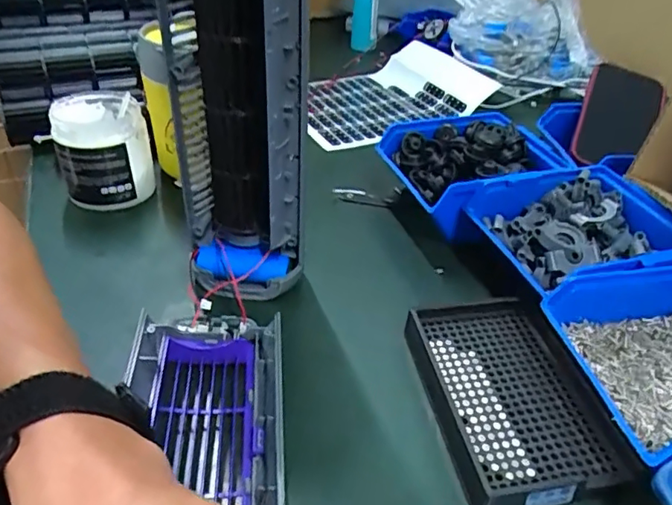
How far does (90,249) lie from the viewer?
46.8 centimetres

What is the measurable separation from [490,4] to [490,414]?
0.65 m

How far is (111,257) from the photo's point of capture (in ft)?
1.52

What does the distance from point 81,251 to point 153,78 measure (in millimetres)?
156

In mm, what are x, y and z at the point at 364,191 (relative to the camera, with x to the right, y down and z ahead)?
(27, -59, 523)

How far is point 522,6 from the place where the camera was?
73.0 cm

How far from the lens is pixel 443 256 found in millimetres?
451

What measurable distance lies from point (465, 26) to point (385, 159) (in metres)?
0.36

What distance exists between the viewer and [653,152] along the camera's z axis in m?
0.45

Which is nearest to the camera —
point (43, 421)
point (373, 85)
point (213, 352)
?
point (43, 421)

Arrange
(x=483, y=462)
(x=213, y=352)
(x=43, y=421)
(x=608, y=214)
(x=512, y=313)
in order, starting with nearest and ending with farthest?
(x=43, y=421) → (x=483, y=462) → (x=213, y=352) → (x=512, y=313) → (x=608, y=214)

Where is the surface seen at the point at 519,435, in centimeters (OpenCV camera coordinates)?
(10.4, 10.3, 31.1)

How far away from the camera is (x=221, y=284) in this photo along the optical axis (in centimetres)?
40.5

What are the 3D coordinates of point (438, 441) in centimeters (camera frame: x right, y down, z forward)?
(5.9, 10.8, 31.6)

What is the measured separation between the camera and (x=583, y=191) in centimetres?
44.4

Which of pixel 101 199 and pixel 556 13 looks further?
pixel 556 13

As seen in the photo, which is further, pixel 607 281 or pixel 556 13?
pixel 556 13

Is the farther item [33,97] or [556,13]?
[556,13]

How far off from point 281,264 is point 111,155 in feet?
0.60

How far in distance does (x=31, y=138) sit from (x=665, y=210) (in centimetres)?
56.7

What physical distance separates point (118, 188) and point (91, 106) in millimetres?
77

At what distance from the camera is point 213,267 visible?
0.41m

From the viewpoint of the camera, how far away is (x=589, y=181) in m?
0.44
